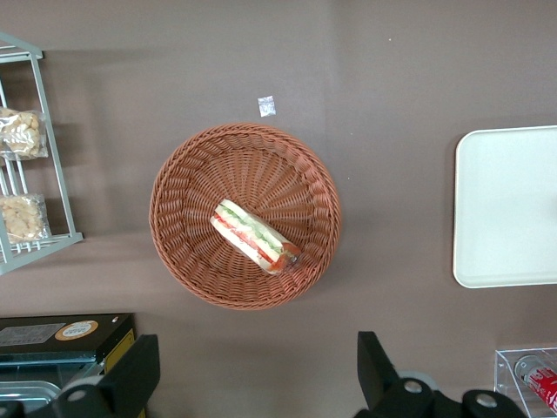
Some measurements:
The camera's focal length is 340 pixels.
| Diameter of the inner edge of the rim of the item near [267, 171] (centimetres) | 27.4 |
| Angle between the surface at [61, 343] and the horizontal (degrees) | 88 |
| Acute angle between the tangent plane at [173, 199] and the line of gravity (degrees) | 32 |
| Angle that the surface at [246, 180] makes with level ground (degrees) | 4 |
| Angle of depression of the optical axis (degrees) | 81 |
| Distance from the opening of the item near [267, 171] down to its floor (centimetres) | 4.6 |
